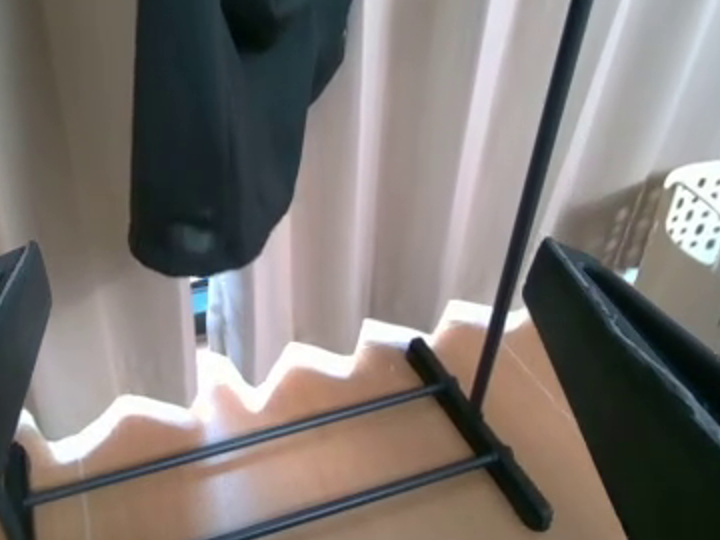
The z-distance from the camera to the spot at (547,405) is 1.256 metres.
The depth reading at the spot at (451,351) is 1.346 metres.
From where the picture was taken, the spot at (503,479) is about 1.089 metres away.
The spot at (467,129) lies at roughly 1.057 metres from the camera.
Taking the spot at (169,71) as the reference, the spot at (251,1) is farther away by 0.098 metres.
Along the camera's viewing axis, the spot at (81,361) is 1.021 metres out.
